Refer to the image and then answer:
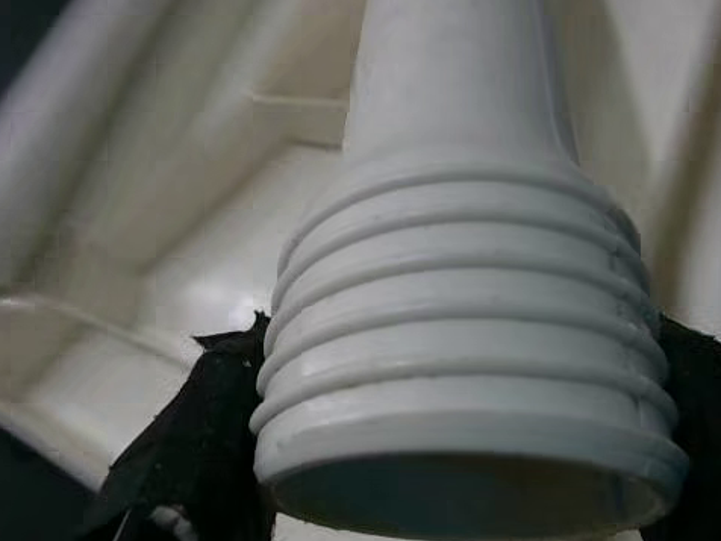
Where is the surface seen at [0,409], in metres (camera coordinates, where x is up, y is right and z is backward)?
(-0.060, -0.154, -0.275)

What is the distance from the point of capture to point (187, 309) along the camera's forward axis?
0.26m

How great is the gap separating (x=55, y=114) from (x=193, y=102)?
5.6cm

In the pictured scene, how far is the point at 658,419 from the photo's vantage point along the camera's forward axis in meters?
0.06

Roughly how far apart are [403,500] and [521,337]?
3.3 centimetres

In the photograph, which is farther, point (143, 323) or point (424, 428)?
point (143, 323)

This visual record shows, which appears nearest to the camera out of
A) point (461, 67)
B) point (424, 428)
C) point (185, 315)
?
point (424, 428)

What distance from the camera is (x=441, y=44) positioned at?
0.10 metres

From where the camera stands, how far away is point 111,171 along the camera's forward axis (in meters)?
0.28

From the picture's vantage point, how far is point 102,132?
28.1cm

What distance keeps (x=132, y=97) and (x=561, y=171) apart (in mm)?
255

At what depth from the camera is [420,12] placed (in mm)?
101

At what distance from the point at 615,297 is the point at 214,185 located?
21.9cm

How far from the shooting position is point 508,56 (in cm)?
9.3

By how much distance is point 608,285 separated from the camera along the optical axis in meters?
0.07

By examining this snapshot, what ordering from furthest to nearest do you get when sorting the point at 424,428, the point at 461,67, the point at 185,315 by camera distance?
the point at 185,315
the point at 461,67
the point at 424,428

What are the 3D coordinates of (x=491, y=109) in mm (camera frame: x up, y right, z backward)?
(22, 18, -84)

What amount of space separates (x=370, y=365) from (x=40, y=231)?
252 mm

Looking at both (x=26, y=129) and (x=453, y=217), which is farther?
(x=26, y=129)

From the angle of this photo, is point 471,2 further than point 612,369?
Yes

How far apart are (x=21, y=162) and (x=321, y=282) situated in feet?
0.79

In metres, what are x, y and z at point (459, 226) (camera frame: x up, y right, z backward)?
(0.005, 0.011, -0.065)

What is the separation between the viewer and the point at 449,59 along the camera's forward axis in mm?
93
